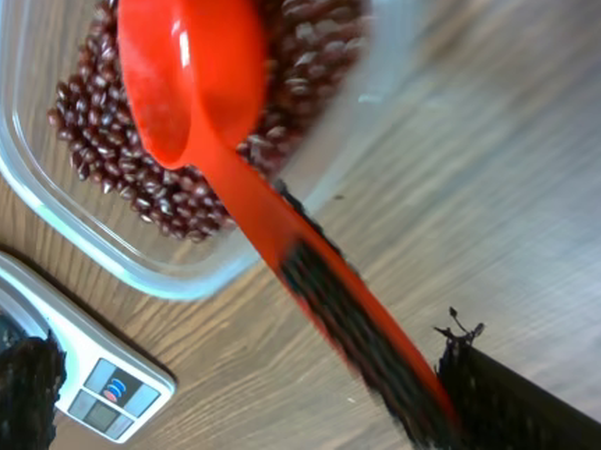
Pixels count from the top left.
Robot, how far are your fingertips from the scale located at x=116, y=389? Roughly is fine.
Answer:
317 mm
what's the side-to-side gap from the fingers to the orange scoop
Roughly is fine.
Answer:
19 mm left
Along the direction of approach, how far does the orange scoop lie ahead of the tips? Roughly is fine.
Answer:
71 mm
